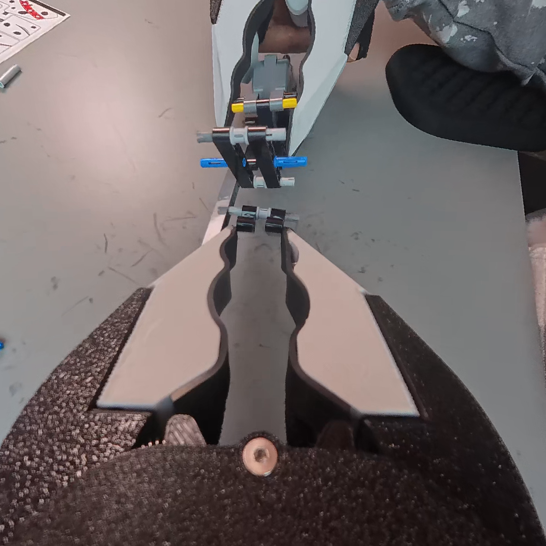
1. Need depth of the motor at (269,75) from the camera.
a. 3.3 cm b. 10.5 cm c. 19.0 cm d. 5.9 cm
c.
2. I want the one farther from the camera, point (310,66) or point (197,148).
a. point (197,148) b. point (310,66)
a.
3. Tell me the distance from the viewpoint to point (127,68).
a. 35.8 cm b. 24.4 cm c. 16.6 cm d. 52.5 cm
b.
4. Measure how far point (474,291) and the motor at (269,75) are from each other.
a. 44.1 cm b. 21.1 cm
b.
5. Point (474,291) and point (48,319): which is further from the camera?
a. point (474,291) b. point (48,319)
a.
